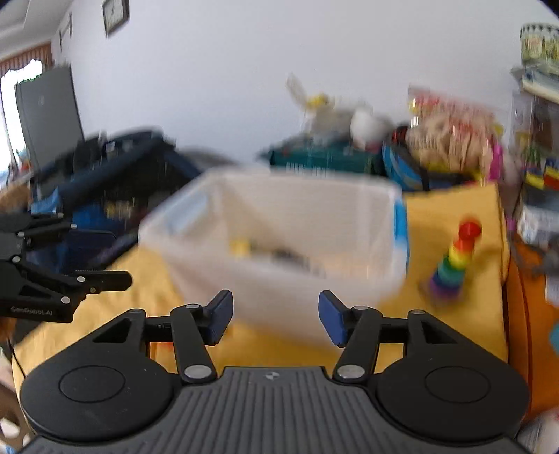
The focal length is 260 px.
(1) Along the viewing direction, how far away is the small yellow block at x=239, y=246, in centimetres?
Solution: Estimated at 40.5 centimetres.
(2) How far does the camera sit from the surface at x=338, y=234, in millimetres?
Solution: Somewhere near 343 millimetres.
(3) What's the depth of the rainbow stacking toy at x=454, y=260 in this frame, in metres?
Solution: It's about 0.258 metres away.
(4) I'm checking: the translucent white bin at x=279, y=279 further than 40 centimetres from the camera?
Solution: no
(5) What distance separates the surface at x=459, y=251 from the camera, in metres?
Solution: Around 0.250 metres.
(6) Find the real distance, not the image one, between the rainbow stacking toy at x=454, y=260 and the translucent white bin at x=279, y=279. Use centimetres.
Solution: Close to 21.9 centimetres.
